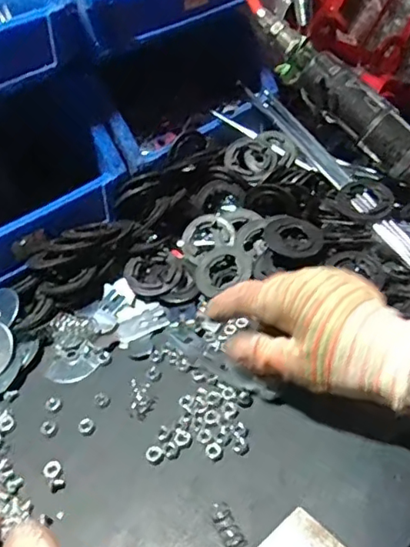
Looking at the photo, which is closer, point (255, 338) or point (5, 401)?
point (255, 338)

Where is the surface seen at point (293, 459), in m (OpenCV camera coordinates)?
(0.054, 0.114, 0.338)

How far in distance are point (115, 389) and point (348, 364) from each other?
0.563ft

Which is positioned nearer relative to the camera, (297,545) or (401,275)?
(297,545)

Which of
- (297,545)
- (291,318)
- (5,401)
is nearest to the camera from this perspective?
(297,545)

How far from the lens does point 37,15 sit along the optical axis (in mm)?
413

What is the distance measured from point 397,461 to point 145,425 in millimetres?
162

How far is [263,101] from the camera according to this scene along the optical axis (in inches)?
22.77

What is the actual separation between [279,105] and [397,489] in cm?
39.7

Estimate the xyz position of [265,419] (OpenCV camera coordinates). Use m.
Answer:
(0.040, 0.096, 0.362)

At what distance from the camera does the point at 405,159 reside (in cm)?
45.0

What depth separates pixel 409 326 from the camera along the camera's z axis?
12.87 inches

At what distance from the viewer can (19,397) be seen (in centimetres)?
40.4

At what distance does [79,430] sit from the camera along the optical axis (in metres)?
0.37

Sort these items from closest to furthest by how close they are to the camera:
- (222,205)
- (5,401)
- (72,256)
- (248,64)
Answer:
1. (5,401)
2. (72,256)
3. (222,205)
4. (248,64)

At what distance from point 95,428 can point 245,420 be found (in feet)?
0.33

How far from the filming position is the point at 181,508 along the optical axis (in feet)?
1.07

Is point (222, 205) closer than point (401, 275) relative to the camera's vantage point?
No

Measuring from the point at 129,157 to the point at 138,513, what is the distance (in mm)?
300

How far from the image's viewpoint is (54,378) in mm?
415

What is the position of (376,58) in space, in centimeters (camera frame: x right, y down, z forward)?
(20.5, -25.7, 64.1)

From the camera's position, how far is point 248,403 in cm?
37.4

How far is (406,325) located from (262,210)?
0.20m
